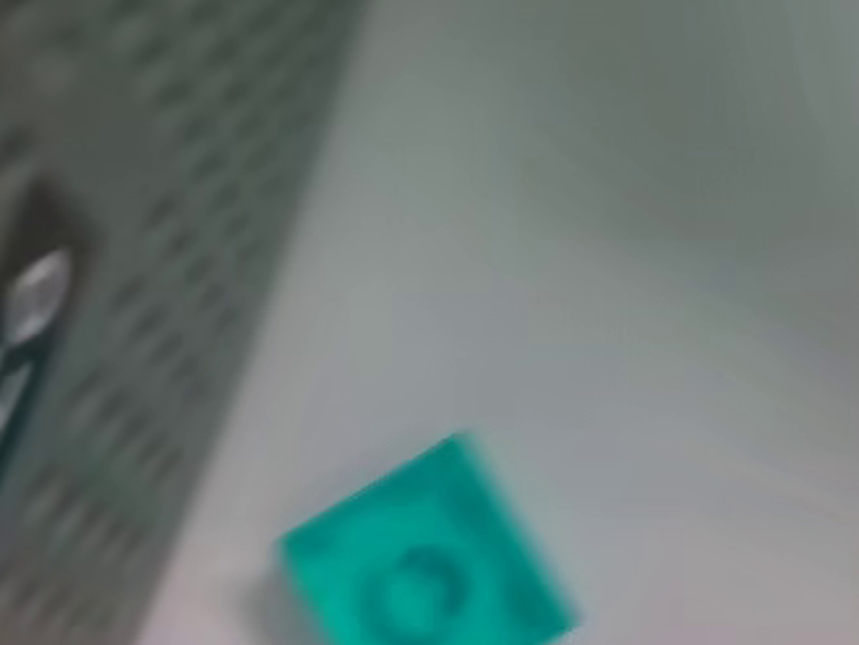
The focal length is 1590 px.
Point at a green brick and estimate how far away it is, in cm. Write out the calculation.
Location: (426, 591)
Endpoints: (329, 643), (518, 532)
Apparent size = √((518 − 329)² + (643 − 532)²) = 219 px
True size ≈ 3.0 cm
Distance = focal length × true size / apparent size = 1590 × 3.0 / 219 = 21.8 cm
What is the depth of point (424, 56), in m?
0.269
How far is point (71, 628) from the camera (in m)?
0.184
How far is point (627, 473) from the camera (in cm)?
24.0
